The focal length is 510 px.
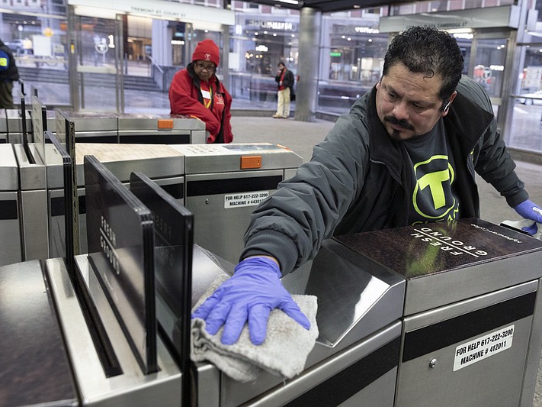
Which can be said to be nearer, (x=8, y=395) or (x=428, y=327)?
(x=8, y=395)

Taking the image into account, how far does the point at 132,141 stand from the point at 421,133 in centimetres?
275

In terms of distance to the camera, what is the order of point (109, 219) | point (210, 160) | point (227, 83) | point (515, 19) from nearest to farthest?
point (109, 219) → point (210, 160) → point (515, 19) → point (227, 83)

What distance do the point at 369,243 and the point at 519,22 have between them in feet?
27.2

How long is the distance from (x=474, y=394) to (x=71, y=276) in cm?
98

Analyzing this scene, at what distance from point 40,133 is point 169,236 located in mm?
1484

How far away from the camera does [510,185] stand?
196 centimetres

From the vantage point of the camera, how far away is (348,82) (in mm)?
12794

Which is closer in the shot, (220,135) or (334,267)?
(334,267)

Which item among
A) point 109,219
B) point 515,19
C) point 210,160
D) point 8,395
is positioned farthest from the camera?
point 515,19

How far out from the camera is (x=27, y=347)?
2.35 feet

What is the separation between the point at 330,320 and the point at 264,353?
0.25m

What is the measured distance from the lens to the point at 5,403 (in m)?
0.61

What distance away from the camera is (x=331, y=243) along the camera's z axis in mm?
1225

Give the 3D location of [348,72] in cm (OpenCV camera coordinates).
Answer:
(195, -329, 1276)

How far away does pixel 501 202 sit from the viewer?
16.7ft

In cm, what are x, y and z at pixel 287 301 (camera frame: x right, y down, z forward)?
(3, 16, 84)

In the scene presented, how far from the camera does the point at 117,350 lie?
75 centimetres

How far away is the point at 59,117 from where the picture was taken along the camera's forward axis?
6.24 feet

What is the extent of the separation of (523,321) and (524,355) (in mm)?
117

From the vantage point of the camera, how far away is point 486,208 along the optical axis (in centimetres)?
485

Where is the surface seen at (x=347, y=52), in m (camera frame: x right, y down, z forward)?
(1.91, -3.75, 12.64)

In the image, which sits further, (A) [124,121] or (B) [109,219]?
(A) [124,121]
